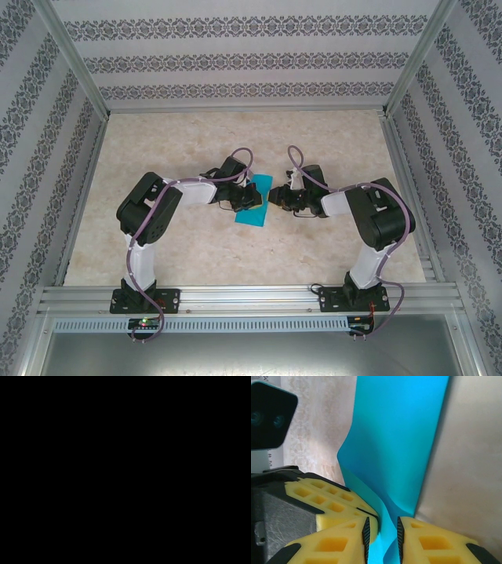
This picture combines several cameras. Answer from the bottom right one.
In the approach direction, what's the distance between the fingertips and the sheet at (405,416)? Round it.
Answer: Around 4 cm
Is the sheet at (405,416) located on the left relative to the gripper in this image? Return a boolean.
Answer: False
